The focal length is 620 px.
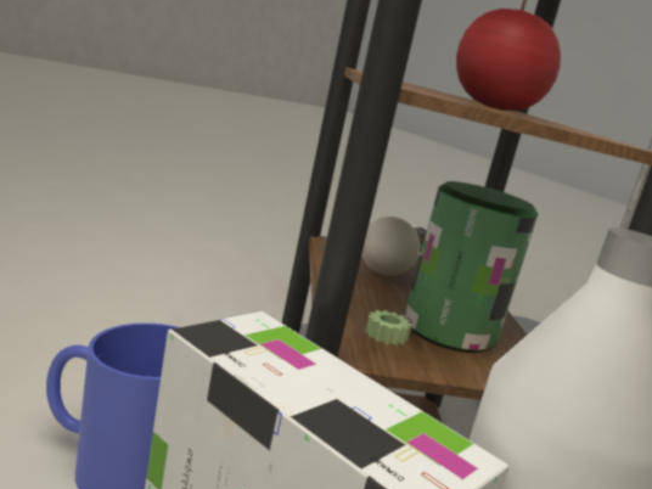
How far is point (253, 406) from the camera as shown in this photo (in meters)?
0.265

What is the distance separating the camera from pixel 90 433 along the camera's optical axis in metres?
0.470

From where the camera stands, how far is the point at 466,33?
41.3cm

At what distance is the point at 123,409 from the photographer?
453mm

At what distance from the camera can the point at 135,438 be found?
0.460 metres

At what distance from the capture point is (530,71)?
390 millimetres

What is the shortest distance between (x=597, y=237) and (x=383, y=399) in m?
1.899

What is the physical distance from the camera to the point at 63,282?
0.837 meters

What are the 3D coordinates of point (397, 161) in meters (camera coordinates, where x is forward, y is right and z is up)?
(2.619, 0.303, 0.353)

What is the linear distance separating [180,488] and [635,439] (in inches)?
8.30

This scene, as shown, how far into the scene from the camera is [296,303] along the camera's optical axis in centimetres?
65.6

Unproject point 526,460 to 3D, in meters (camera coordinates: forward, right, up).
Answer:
(0.242, 0.081, -0.088)
